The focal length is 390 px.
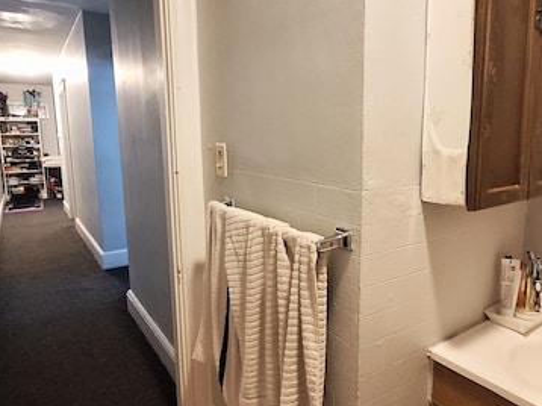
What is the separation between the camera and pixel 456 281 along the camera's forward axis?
1104 mm

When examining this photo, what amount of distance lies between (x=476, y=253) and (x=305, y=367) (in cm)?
61

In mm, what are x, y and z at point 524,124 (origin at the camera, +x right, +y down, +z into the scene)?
(623, -192, 919)

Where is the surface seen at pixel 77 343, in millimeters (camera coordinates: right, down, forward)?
(-1238, 899, 2611)

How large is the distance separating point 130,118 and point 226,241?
1.70 metres

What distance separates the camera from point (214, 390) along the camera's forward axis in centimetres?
173

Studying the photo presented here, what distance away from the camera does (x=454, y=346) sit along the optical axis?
1.09 meters

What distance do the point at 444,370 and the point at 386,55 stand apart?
2.78ft

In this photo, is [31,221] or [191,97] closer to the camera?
[191,97]

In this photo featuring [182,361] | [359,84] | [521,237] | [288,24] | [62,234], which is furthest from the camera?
[62,234]

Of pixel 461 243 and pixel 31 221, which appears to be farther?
pixel 31 221

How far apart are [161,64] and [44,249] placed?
4016 mm

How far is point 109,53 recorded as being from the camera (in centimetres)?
370

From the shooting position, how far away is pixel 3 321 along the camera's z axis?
2.93 meters

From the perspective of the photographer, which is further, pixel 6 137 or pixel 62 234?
pixel 6 137

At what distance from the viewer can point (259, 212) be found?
1.21 metres

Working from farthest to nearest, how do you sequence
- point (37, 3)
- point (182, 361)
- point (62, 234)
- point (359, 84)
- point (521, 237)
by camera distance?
point (62, 234)
point (37, 3)
point (182, 361)
point (521, 237)
point (359, 84)

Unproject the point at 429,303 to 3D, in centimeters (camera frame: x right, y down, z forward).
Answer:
(44, 27, 105)

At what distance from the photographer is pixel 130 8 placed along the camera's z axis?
223cm

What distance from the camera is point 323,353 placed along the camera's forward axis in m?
0.97

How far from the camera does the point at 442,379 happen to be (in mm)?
1079

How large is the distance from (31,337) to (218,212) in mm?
2225

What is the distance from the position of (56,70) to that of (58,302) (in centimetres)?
424
